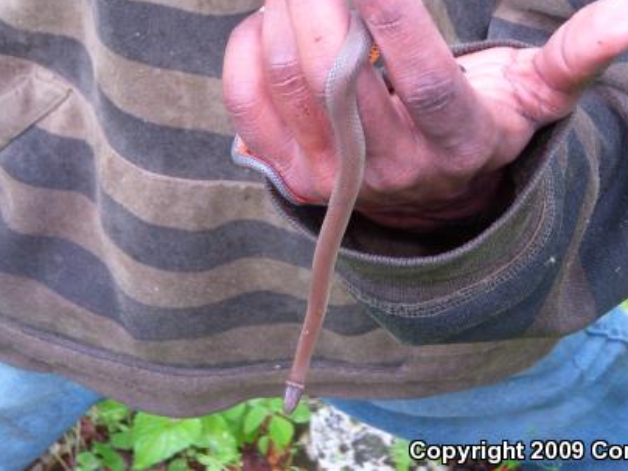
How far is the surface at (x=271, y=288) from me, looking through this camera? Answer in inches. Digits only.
26.1
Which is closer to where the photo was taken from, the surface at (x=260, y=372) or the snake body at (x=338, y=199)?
snake body at (x=338, y=199)
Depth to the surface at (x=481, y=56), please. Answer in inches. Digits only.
19.4
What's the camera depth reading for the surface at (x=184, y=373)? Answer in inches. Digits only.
26.7
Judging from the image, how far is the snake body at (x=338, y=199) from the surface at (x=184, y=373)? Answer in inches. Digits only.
10.1
